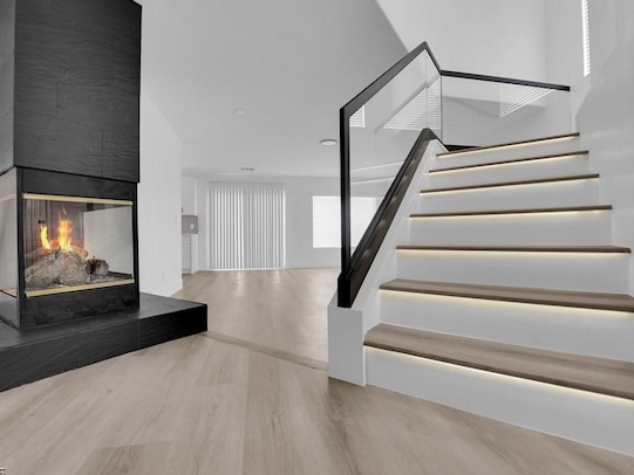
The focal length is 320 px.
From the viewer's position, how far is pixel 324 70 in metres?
3.26

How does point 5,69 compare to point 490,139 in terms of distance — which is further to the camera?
point 490,139

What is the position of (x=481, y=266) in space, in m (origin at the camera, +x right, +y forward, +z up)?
(0.84, 1.67, -0.15)

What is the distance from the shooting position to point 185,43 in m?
2.72

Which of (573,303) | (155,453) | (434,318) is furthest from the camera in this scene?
(434,318)

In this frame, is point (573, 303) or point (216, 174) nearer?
point (573, 303)

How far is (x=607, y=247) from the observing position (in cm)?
137

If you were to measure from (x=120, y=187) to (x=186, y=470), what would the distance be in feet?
6.10

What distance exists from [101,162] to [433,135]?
257 cm

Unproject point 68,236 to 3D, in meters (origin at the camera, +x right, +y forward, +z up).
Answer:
(-1.55, 2.00, 0.00)

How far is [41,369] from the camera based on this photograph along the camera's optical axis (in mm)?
1576

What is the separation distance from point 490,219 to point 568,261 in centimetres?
46

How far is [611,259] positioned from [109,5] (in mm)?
3145

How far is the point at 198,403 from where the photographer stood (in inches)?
53.9

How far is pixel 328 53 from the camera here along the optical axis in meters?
2.96

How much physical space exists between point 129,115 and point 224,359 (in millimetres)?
1755

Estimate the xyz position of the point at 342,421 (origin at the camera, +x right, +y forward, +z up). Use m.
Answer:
(0.10, 1.22, -0.70)

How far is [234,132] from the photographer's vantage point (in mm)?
4987

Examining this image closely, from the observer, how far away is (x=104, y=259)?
2.18 m

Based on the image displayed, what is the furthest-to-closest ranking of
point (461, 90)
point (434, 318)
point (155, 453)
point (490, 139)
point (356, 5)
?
point (490, 139) > point (461, 90) > point (356, 5) > point (434, 318) > point (155, 453)

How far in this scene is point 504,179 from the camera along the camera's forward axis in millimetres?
2147

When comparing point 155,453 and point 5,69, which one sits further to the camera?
point 5,69

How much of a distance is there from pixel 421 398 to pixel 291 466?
0.66m
